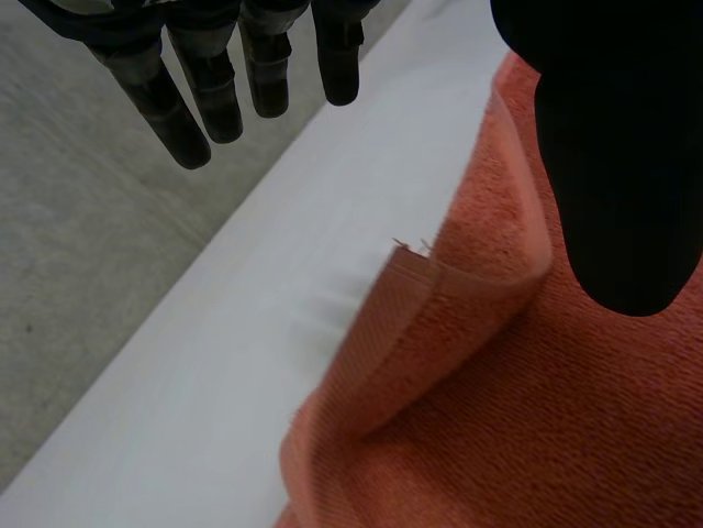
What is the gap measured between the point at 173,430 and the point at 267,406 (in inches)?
4.36

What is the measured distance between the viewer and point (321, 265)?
347 mm

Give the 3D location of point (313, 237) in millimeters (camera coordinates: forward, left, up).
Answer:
(392, 35, 28)

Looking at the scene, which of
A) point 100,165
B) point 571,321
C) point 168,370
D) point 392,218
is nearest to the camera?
point 571,321

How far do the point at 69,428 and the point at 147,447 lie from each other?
0.229m

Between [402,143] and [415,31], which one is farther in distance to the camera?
[415,31]

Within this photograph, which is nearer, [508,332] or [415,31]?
[508,332]

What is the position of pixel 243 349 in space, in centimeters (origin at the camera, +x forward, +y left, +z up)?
(34.4, 8.7, -6.5)

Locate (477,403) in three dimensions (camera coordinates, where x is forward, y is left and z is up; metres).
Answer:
(0.158, -0.046, -0.050)

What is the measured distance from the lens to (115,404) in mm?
447

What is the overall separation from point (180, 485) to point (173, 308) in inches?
11.15

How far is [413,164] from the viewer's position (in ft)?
1.154

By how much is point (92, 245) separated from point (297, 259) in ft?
1.027

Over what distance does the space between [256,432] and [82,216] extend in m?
0.409

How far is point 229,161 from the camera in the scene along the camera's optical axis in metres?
0.618

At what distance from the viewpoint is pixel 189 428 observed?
1.051 ft

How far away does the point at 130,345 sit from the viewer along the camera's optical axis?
547mm

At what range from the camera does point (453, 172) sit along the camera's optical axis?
30.4 cm

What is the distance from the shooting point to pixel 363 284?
28.9cm

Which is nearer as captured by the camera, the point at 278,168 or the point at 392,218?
the point at 392,218

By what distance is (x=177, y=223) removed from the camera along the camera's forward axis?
58.8 centimetres

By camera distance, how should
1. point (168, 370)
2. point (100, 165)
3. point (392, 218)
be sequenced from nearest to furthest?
point (392, 218) → point (168, 370) → point (100, 165)

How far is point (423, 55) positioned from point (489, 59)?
14.6 centimetres
